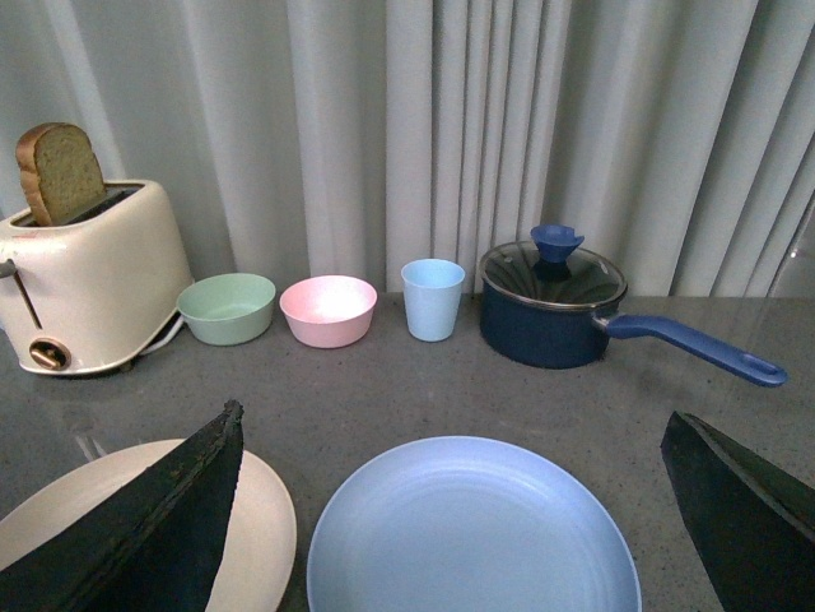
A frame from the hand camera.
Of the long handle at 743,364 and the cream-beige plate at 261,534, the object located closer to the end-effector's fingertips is the cream-beige plate.
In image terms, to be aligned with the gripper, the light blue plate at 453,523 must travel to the left.
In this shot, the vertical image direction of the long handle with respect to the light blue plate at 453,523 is up.
